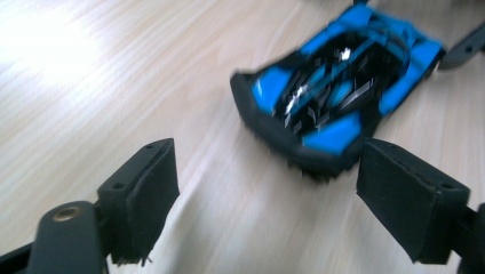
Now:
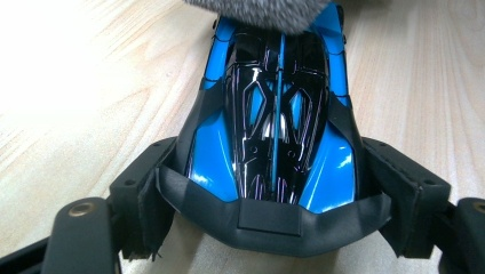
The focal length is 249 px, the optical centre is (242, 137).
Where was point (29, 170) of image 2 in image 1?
[132, 152]
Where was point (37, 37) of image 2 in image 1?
[125, 42]
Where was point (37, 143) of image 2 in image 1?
[135, 131]
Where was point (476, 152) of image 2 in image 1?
out of view
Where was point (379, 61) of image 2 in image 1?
hidden
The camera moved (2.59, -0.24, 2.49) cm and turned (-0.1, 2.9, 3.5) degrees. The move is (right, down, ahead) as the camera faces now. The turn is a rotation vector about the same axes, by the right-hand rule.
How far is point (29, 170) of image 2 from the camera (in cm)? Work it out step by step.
In image 1: (132, 152)
Lens distortion: small
Corrected for the turn = (132, 152) rotated by (0.1, -2.9, -3.5) degrees = (118, 159)
Shift in x = 118 - 29 = 89 px
Pixels from centre = 118 - 242 = -124 px
Depth = (focal length * move right - pixels from centre * move ahead) / shift = (249 * 2.59 - (-124) * 2.49) / 89 = (644.91 - (-308.76)) / 89 = 953.67 / 89 = 10.7 cm
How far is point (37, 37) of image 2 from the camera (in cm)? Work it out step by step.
In image 1: (125, 42)
Lens distortion: small
Corrected for the turn = (125, 42) rotated by (0.1, -2.9, -3.5) degrees = (103, 47)
Shift in x = 103 - 37 = 66 px
Pixels from centre = 103 - 242 = -139 px
Depth = (focal length * move right - pixels from centre * move ahead) / shift = (249 * 2.59 - (-139) * 2.49) / 66 = (644.91 - (-346.11)) / 66 = 991.02 / 66 = 15.0 cm
